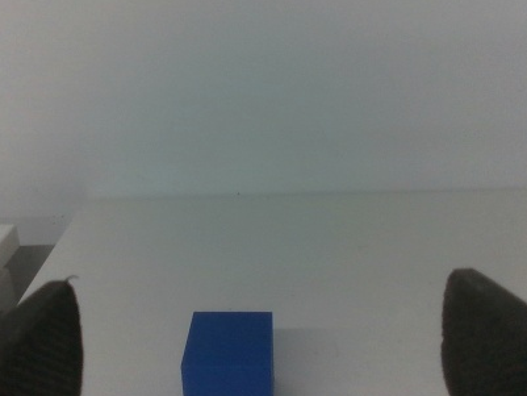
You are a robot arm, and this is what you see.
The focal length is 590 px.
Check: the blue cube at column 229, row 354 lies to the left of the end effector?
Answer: Yes
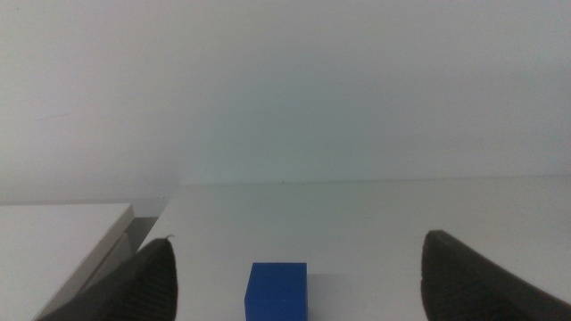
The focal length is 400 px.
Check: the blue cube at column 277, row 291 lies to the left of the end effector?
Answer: Yes
